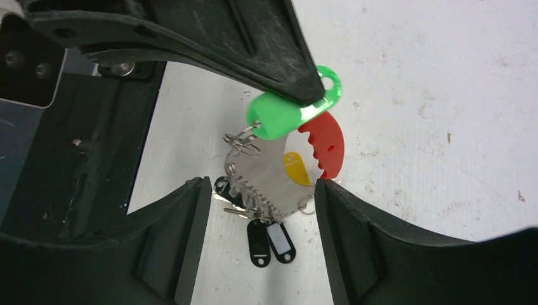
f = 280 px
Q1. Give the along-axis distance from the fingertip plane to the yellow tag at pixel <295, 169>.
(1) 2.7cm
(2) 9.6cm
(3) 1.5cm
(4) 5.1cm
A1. 2

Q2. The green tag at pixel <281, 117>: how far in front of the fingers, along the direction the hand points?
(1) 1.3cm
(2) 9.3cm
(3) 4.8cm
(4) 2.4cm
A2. 1

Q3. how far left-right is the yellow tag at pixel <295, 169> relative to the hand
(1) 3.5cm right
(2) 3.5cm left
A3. 1

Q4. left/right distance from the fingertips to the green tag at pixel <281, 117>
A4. 1.0cm right

